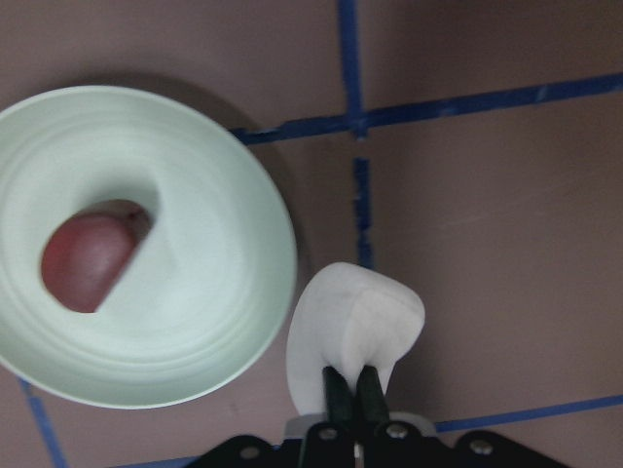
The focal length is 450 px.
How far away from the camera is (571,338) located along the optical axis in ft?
1.143

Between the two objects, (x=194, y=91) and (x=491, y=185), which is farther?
(x=491, y=185)

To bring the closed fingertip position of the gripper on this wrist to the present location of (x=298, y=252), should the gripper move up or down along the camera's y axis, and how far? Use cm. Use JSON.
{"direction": "up", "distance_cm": 4.7}

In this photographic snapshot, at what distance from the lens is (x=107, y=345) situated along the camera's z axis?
301 mm

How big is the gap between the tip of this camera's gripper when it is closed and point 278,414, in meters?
0.207

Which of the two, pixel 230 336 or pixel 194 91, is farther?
pixel 230 336

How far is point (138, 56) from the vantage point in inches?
9.90

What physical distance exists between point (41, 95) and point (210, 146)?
8.9cm

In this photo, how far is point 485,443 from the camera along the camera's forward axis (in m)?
0.105

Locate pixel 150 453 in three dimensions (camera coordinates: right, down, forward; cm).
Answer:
(-12.6, 16.7, 34.6)

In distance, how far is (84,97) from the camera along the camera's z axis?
9.37 inches

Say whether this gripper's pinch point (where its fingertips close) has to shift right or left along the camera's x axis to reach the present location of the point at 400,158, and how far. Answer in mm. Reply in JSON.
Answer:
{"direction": "right", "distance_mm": 42}

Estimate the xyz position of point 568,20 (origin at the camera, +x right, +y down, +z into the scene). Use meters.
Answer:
(0.151, -0.127, 0.267)

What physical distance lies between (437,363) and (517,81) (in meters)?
0.205

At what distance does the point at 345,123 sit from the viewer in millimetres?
275

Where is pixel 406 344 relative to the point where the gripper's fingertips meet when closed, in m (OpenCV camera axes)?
(0.022, -0.017, 0.007)

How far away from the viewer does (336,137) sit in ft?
0.911

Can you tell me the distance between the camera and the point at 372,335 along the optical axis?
157mm

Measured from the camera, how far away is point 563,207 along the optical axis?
309mm

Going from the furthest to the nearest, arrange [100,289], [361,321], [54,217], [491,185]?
[491,185]
[54,217]
[100,289]
[361,321]

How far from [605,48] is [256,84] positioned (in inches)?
8.42

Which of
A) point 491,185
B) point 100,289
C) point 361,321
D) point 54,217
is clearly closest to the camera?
point 361,321

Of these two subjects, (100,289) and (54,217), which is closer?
(100,289)

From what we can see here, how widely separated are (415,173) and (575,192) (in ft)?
0.375

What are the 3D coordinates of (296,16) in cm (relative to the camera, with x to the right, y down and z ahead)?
(-1.0, -12.3, 25.2)

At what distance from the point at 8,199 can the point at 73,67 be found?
88 mm

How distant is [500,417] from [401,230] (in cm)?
19.0
